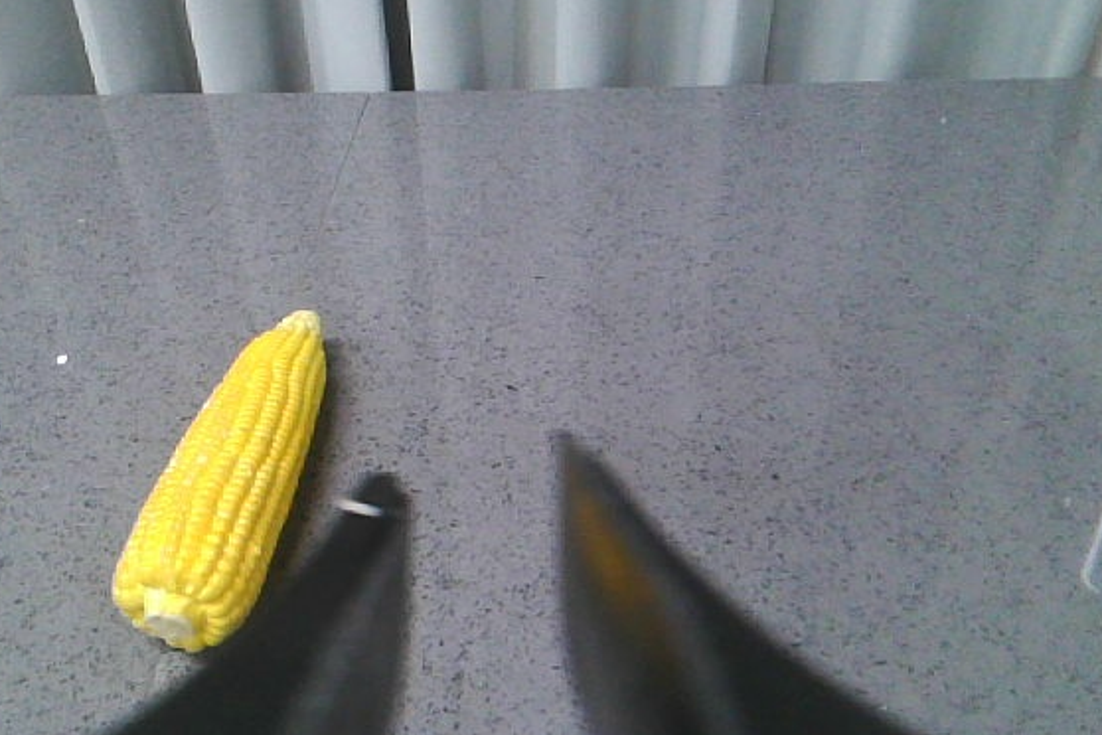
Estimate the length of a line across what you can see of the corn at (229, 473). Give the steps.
True size ~ 4.9 cm
Edge pixels: (175, 449), (291, 500)
Apparent size = sqrt((291 - 175)**2 + (500 - 449)**2) = 127 px
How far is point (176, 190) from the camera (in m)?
0.65
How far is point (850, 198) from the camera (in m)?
0.60
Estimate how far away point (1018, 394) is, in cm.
44.9
